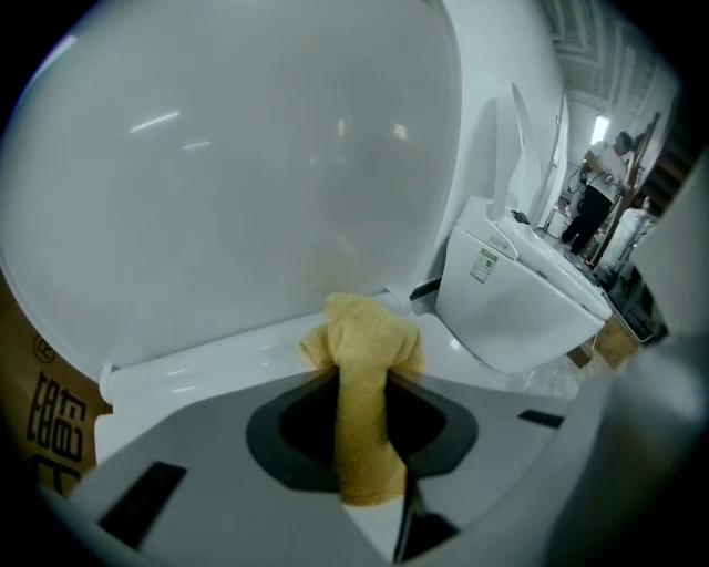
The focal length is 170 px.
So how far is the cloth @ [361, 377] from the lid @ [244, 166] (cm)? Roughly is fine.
12
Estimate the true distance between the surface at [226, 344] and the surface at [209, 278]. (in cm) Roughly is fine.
5
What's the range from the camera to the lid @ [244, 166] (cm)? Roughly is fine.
6
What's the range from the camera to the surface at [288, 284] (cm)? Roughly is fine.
11
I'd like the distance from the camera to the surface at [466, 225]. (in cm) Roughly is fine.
51
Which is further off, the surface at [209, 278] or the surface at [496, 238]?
surface at [496, 238]
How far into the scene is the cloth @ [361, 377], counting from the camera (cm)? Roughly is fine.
9
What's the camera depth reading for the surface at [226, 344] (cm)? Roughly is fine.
10
